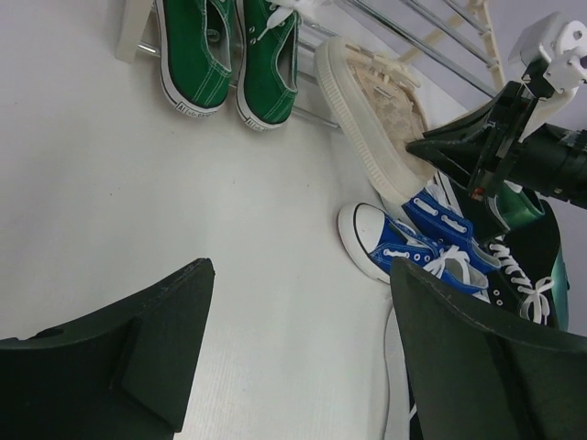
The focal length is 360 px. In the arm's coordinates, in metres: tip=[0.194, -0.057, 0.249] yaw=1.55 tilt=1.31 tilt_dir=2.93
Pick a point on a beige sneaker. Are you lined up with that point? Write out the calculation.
Beige sneaker: pixel (368, 91)
Where the gripper would land if lowered vertically: (152, 318)
Offset right in the image: about 0.168 m
Offset up in the image: about 0.256 m
Image right, in the arm's axes = (cos(yaw), sin(yaw)) = (cos(1.55), sin(1.55)) = (0.021, 1.000)
Image up, in the arm's axes = (-sin(yaw), cos(yaw)) = (-1.000, 0.021)
Move = offset right * image right + offset up * image up = 0.168 * (0.021, 1.000) + 0.256 * (-1.000, 0.021) = (-0.252, 0.173) m
Target = tip + move = (0.194, -0.057) + (-0.252, 0.173) = (-0.058, 0.116) m
Length of the move = sqrt((-0.252)^2 + 0.173^2) = 0.306 m
Lined up (within 0.02 m)? 0.306 >= 0.02, so no
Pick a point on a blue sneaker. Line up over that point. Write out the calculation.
Blue sneaker: pixel (373, 237)
Where the gripper would land if lowered vertically: (152, 318)
Offset right in the image: about 0.255 m
Offset up in the image: about 0.118 m
Image right, in the arm's axes = (cos(yaw), sin(yaw)) = (cos(1.55), sin(1.55)) = (0.021, 1.000)
Image up, in the arm's axes = (-sin(yaw), cos(yaw)) = (-1.000, 0.021)
Move = offset right * image right + offset up * image up = 0.255 * (0.021, 1.000) + 0.118 * (-1.000, 0.021) = (-0.113, 0.257) m
Target = tip + move = (0.194, -0.057) + (-0.113, 0.257) = (0.081, 0.200) m
Length of the move = sqrt((-0.113)^2 + 0.257^2) = 0.281 m
Lined up to begin with (within 0.02 m)? 0.281 >= 0.02, so no
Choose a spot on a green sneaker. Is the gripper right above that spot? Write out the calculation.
Green sneaker: pixel (194, 27)
Where the gripper would land if lowered vertically: (152, 318)
Offset right in the image: about -0.024 m (as if seen from straight overhead; perspective puts the point's pixel right of the landing spot)
Offset up in the image: about 0.271 m
Image right, in the arm's axes = (cos(yaw), sin(yaw)) = (cos(1.55), sin(1.55)) = (0.021, 1.000)
Image up, in the arm's axes = (-sin(yaw), cos(yaw)) = (-1.000, 0.021)
Move = offset right * image right + offset up * image up = -0.024 * (0.021, 1.000) + 0.271 * (-1.000, 0.021) = (-0.272, -0.018) m
Target = tip + move = (0.194, -0.057) + (-0.272, -0.018) = (-0.078, -0.075) m
Length of the move = sqrt((-0.272)^2 + (-0.018)^2) = 0.273 m
Lined up (within 0.02 m)? 0.273 >= 0.02, so no
